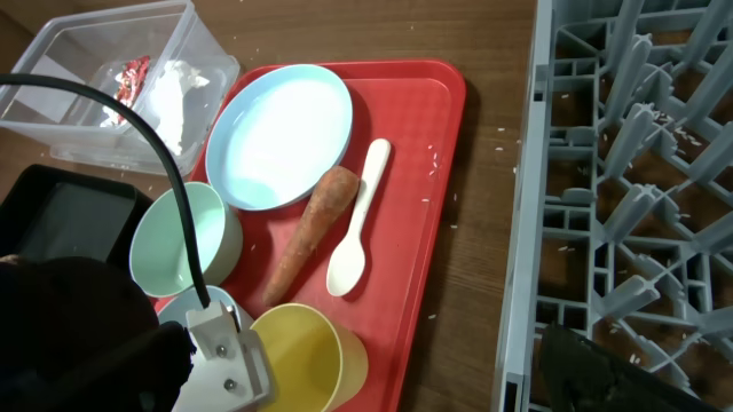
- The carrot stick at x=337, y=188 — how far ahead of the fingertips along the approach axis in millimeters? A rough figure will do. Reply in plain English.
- 240 millimetres from the fingertips.
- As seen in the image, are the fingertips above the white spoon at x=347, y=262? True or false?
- False.
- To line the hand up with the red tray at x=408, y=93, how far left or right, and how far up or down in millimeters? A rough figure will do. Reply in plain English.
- I'd say 45 millimetres to the right and 16 millimetres up.
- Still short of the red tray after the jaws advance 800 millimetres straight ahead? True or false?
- False
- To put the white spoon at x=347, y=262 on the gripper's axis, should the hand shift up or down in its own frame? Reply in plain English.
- To aim directly at the white spoon at x=347, y=262, the end effector must shift, in its own frame, down.
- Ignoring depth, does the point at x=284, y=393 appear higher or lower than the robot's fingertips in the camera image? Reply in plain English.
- The point at x=284, y=393 is lower in the camera image.
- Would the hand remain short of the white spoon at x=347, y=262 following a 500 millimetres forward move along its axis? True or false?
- False
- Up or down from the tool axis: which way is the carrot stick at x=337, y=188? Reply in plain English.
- In the gripper frame, pointing straight at the carrot stick at x=337, y=188 requires the gripper to move down.
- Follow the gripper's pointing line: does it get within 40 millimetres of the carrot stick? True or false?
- False
